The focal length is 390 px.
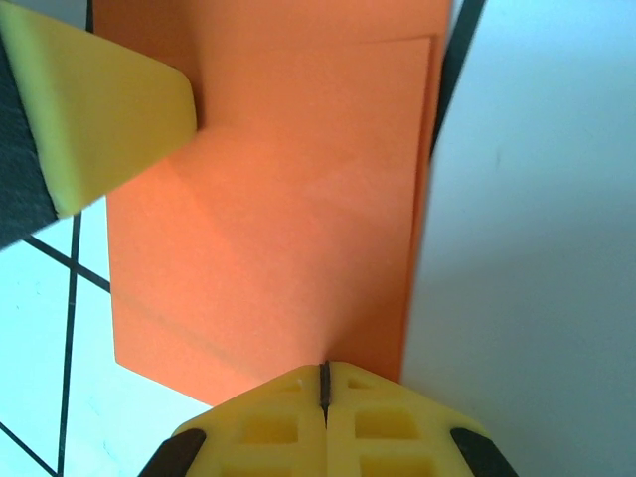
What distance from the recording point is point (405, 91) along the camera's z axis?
0.248 ft

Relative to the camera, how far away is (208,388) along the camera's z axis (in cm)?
11.4

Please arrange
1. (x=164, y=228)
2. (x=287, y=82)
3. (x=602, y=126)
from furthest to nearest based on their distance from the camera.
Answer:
(x=164, y=228) > (x=287, y=82) > (x=602, y=126)

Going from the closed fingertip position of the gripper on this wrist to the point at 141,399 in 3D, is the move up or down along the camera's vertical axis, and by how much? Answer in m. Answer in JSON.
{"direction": "down", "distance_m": 0.018}

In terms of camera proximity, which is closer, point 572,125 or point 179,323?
point 572,125

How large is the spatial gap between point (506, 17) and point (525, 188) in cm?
2.9

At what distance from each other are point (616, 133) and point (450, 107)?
1.05 inches

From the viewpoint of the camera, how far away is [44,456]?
0.546 feet

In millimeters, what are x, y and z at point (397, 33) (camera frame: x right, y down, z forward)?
(15, -40, 74)

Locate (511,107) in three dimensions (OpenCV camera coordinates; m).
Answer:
(0.034, -0.024, 0.069)

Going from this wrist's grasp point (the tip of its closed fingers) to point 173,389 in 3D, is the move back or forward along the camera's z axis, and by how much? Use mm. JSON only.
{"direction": "forward", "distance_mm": 28}

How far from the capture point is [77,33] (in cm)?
6.6

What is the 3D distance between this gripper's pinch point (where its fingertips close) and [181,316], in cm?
4.8

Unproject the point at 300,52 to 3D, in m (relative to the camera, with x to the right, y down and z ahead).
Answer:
(-0.004, -0.041, 0.083)

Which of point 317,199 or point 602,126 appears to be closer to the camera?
point 602,126

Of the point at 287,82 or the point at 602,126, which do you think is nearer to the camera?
the point at 602,126

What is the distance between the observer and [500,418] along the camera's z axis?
79mm

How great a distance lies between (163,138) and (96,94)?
1.8cm

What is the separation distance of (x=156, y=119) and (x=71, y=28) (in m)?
0.022

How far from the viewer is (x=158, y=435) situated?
129 mm

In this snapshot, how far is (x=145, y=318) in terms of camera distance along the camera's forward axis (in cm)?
12.1

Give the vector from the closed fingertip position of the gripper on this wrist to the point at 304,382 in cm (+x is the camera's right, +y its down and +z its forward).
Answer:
(-0.5, -0.6, -1.2)

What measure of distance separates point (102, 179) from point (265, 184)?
0.035 m

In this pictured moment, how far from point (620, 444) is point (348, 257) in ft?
0.200

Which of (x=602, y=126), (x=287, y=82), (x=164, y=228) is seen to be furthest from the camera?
(x=164, y=228)

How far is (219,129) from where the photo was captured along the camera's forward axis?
96mm

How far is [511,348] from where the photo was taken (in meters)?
0.076
